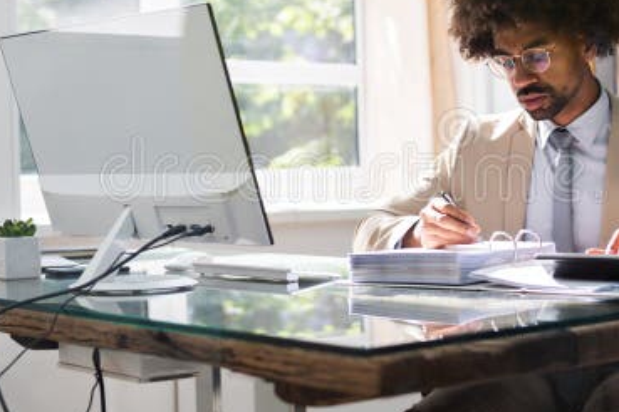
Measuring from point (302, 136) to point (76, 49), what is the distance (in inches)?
89.0

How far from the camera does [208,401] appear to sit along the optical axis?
2879mm

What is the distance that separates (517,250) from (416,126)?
2.55 meters

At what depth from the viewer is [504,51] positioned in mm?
2343

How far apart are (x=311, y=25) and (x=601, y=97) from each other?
2.10 m

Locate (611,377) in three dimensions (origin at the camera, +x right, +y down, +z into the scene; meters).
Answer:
(0.44, 0.25, 1.89)

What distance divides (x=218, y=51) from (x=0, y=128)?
159 cm

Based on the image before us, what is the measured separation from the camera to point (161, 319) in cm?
154

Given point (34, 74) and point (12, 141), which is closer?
point (34, 74)

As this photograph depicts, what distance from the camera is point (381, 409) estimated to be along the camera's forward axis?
13.5 ft

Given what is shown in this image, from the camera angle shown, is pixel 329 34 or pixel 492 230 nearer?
pixel 492 230

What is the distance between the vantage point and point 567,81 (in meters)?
2.31

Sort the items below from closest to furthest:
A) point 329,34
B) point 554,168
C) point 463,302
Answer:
1. point 463,302
2. point 554,168
3. point 329,34

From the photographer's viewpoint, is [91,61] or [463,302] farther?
[91,61]

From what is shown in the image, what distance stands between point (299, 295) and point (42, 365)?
1.70 m

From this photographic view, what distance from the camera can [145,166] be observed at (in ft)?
6.56

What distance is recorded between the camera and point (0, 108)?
3236 mm

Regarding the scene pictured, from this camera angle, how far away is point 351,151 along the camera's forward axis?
4419 mm

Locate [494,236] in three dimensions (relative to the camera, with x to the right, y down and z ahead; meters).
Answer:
(0.30, 0.05, 2.09)

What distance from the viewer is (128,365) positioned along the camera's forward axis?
2029mm

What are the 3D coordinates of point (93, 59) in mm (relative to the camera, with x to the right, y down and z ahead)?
(-344, -234, 2045)

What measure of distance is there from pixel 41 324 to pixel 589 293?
2.37 feet

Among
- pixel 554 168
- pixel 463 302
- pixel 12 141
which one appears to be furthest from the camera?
pixel 12 141
